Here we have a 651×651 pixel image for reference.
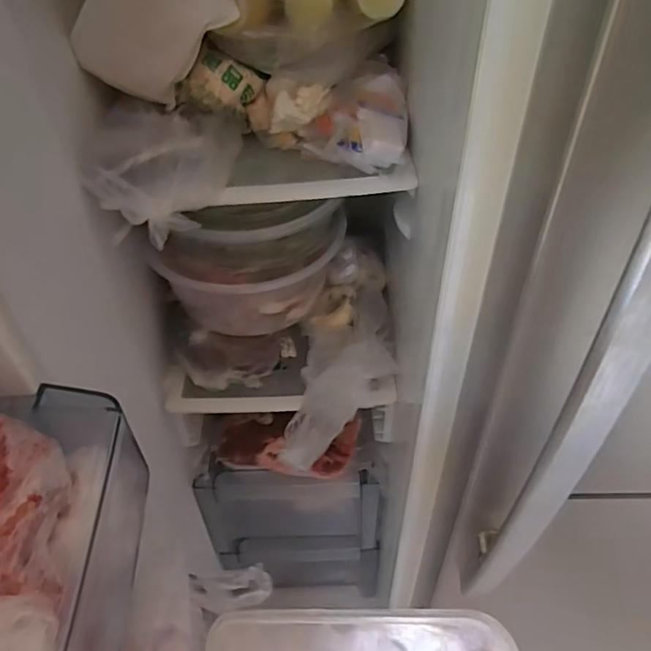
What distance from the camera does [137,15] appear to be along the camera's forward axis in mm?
426

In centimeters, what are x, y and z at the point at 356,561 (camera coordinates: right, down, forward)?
(6.1, 46.2, 104.6)

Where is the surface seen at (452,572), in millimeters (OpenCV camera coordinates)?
(136, 265, 574)

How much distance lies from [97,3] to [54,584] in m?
0.415

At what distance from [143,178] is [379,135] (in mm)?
213

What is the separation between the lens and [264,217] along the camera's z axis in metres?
0.537

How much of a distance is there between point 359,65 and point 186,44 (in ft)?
0.531

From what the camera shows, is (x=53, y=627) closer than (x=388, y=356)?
Yes

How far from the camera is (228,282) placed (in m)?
0.588

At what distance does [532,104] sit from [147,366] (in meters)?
0.506

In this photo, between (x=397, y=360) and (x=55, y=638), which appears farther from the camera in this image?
(x=397, y=360)

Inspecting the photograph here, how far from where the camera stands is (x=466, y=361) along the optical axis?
17.34 inches

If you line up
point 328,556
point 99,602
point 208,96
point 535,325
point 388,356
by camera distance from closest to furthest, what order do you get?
point 99,602
point 535,325
point 208,96
point 388,356
point 328,556

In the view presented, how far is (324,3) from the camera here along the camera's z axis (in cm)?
46.7

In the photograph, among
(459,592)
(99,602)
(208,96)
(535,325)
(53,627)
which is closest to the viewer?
(53,627)

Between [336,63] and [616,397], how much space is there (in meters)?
0.375

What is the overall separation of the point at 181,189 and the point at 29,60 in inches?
5.62

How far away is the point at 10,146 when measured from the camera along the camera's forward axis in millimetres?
396

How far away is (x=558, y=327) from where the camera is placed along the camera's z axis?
34.0 cm

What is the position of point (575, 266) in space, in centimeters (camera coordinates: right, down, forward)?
(14.7, -3.5, 31.4)

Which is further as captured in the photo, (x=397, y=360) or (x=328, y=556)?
(x=328, y=556)

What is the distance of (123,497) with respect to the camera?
12.55 inches

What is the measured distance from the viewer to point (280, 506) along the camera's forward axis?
96.2cm
